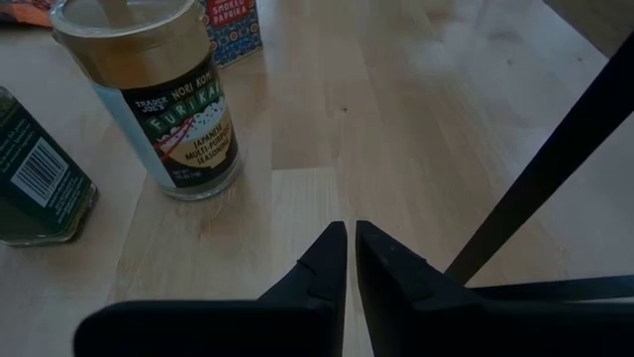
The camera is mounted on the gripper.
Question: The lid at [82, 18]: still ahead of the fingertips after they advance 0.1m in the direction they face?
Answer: No.

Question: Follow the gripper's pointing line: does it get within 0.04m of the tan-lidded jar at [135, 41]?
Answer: No.

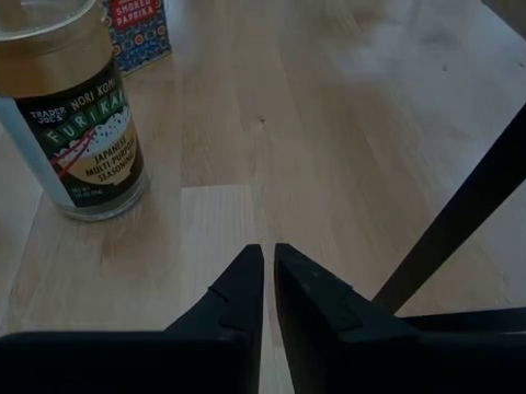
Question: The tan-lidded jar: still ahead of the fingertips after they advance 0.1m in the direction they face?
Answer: No.

